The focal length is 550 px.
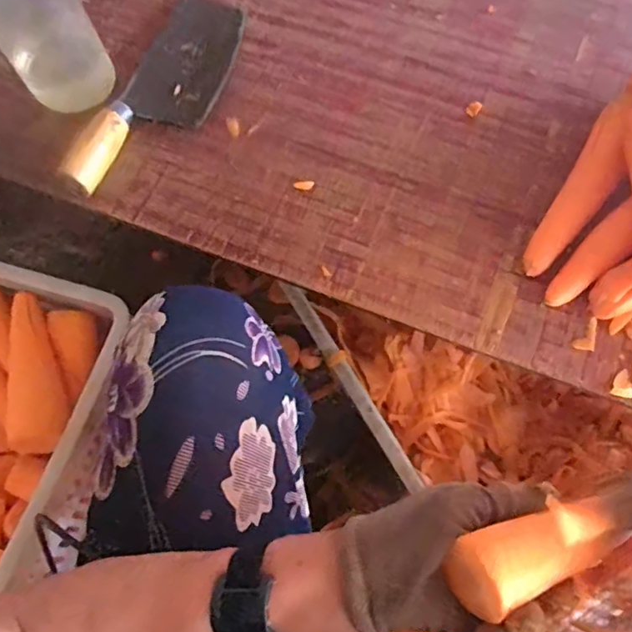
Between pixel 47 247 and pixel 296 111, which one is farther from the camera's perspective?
pixel 47 247

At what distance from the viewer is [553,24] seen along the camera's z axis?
590 millimetres

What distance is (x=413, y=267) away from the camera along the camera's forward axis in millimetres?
491

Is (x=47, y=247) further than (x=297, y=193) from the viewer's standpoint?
Yes

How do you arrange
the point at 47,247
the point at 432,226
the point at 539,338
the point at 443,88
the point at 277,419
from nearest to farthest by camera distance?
the point at 277,419 < the point at 539,338 < the point at 432,226 < the point at 443,88 < the point at 47,247

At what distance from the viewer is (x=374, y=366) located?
630 millimetres

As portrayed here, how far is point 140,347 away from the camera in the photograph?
386mm

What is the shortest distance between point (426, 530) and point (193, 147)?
43.0cm

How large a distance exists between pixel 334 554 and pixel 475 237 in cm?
31.3

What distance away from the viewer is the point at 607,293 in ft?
1.401

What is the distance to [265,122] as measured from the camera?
22.57 inches

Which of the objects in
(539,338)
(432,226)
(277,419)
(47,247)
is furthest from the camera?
(47,247)

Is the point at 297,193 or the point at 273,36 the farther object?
the point at 273,36

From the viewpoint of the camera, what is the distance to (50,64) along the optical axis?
582 millimetres

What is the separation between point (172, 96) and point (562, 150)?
1.240ft

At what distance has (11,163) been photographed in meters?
0.624

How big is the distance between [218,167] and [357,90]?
6.31 inches

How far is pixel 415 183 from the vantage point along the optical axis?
0.527m

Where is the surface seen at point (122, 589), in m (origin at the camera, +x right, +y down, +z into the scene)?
(-0.109, 0.158, 0.314)

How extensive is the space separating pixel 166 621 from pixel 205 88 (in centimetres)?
48.8

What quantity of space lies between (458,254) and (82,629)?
39.1cm

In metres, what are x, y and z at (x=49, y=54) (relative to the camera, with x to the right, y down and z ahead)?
(-0.235, -0.231, 0.577)

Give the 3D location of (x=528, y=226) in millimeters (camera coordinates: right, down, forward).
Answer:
(195, -80, 492)
